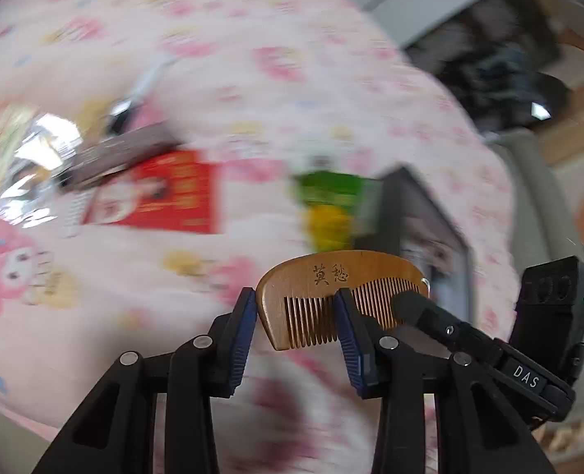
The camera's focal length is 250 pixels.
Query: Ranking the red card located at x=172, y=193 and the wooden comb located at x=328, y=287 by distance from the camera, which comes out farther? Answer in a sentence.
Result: Of the red card located at x=172, y=193 and the wooden comb located at x=328, y=287, the camera is farther from the red card.
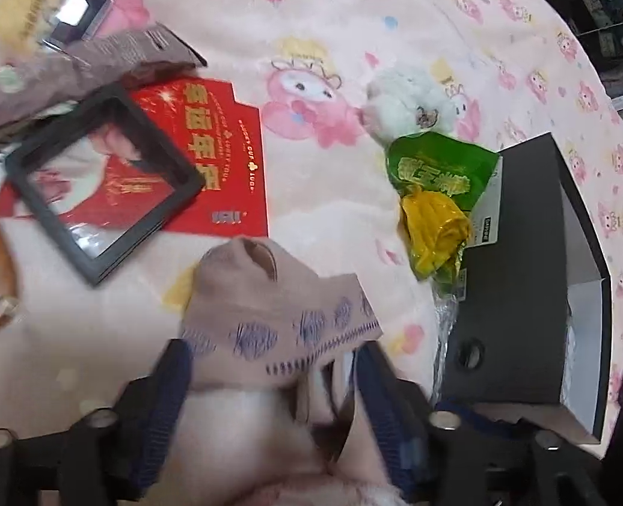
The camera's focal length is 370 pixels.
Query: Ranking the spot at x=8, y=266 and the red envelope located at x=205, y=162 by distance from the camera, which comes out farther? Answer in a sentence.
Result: Of the spot at x=8, y=266 and the red envelope located at x=205, y=162, the camera is farther from the red envelope located at x=205, y=162.
